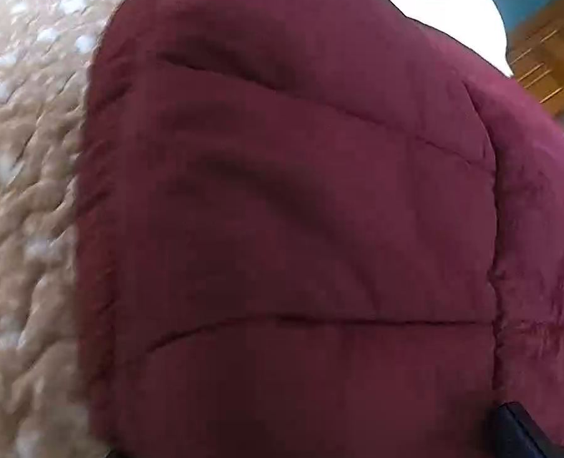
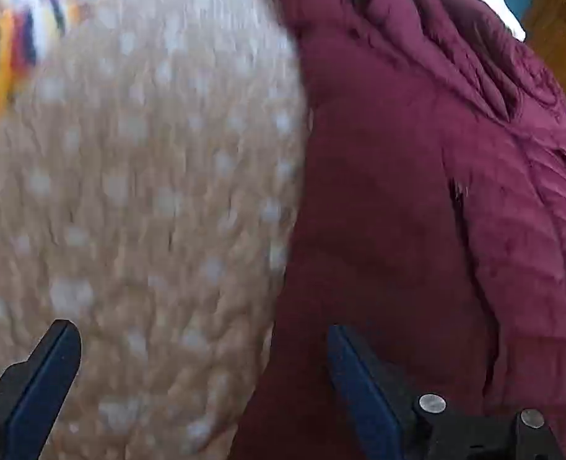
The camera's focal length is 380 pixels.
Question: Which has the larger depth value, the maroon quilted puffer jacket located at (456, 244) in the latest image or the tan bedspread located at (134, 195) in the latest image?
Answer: the maroon quilted puffer jacket

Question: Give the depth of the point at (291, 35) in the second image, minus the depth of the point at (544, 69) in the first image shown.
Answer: -74.4 inches

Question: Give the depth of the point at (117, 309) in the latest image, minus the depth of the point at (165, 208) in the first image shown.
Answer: 1.8 inches

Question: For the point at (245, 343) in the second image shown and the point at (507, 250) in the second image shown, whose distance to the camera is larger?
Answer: the point at (507, 250) in the second image shown

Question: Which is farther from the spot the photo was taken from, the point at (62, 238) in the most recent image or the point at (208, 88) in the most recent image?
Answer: the point at (208, 88) in the most recent image

